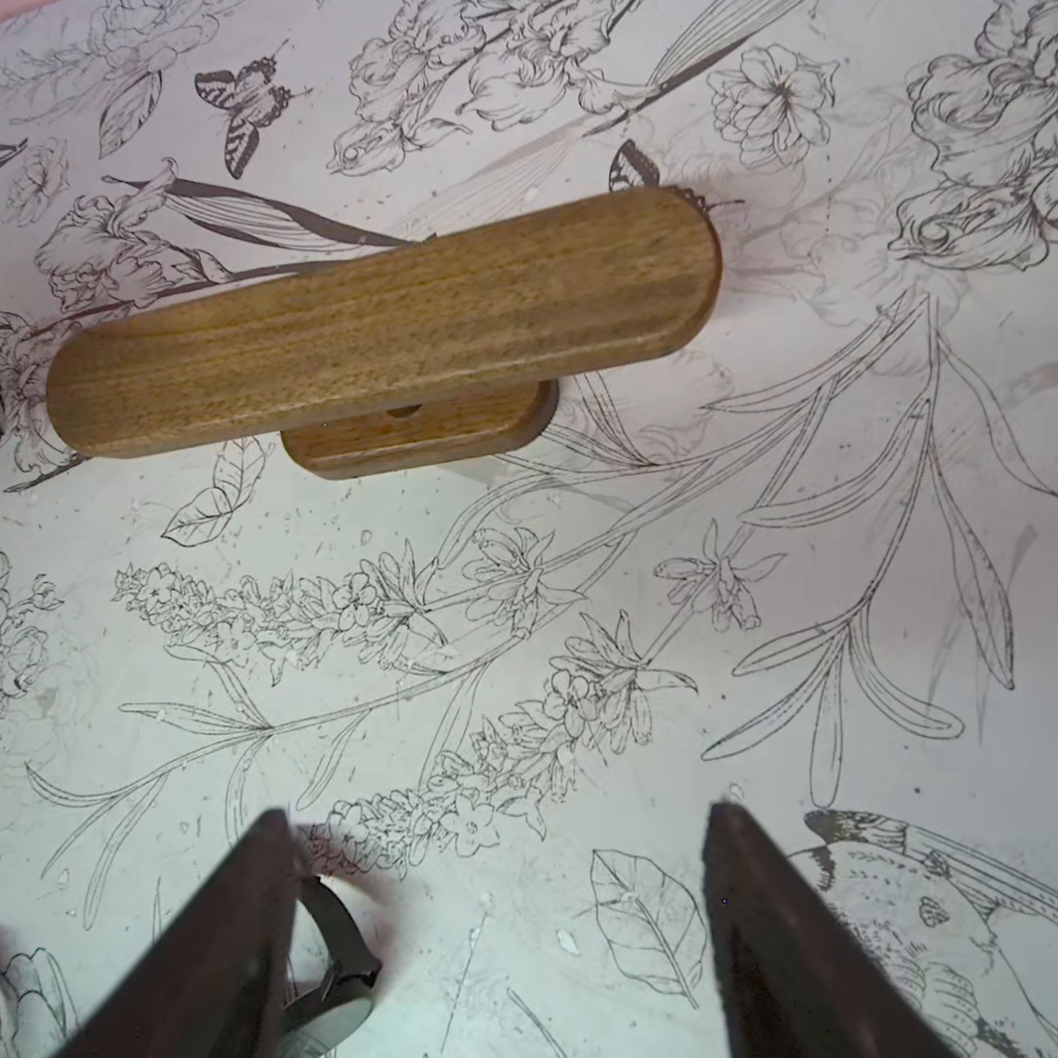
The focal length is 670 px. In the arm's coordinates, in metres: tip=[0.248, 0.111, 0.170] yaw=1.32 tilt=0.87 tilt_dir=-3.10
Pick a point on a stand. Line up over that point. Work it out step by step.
Stand: pixel (387, 325)
Where the gripper would land: (644, 782)
Offset right in the picture ≈ -0.067 m
Offset up in the picture ≈ 0.136 m
Picture right, in the arm's axes = (cos(yaw), sin(yaw)) = (cos(1.32), sin(1.32)) = (0.248, 0.969)
Picture up, in the arm's axes = (-sin(yaw), cos(yaw)) = (-0.969, 0.248)
Move = offset right × picture right + offset up × picture up = -0.067 × (0.248, 0.969) + 0.136 × (-0.969, 0.248) = (-0.148, -0.031) m
New position = tip + move = (0.248, 0.111) + (-0.148, -0.031) = (0.100, 0.080) m
Distance to move = √((-0.148)² + (-0.031)²) = 0.151 m
Lined up before the move (within 0.02 m)? 0.151 ≥ 0.02, so no
